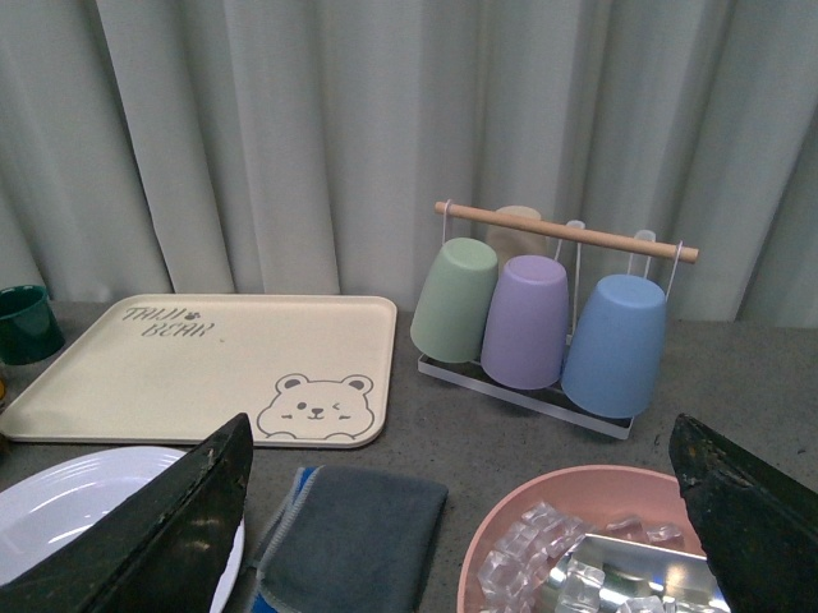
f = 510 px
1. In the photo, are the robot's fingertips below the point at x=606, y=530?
no
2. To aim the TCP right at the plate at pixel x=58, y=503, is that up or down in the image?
down
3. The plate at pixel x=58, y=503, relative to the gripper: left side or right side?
left
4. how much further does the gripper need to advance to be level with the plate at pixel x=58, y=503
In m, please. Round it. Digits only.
0.19
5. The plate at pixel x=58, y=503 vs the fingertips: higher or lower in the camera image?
lower
